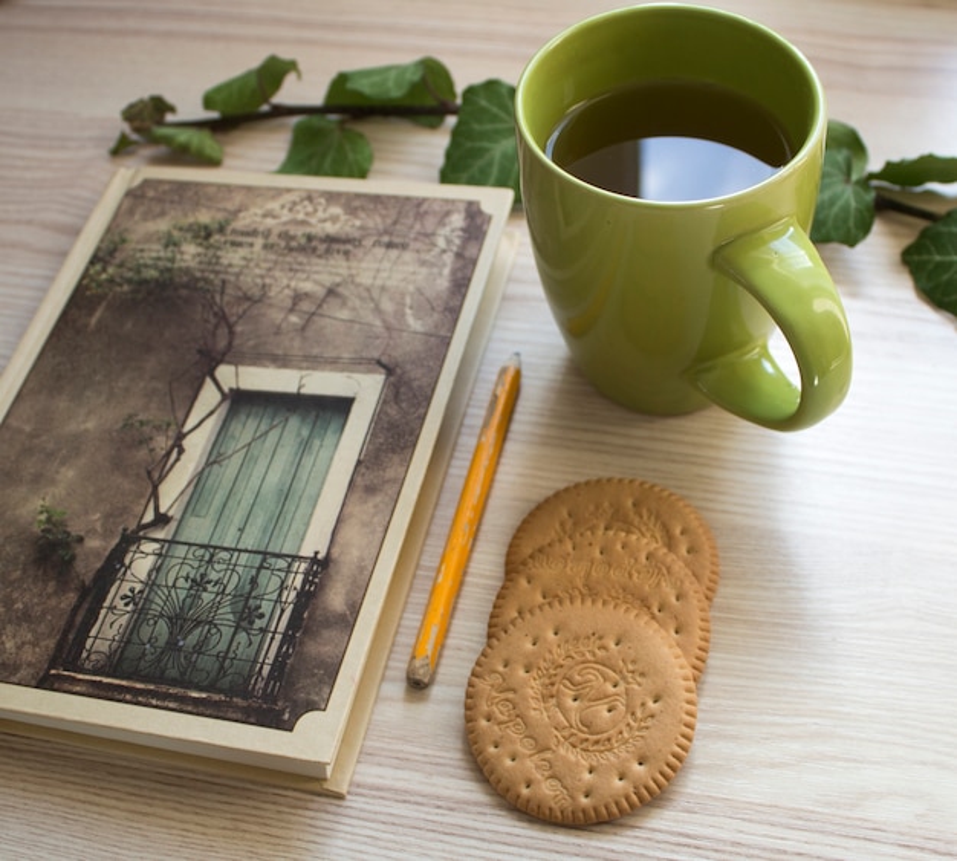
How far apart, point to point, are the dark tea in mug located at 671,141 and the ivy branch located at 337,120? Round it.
About 15 cm
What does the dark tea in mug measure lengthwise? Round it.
About 7 cm
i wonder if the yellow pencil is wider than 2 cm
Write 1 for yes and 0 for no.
0
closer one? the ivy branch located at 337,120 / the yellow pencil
The yellow pencil
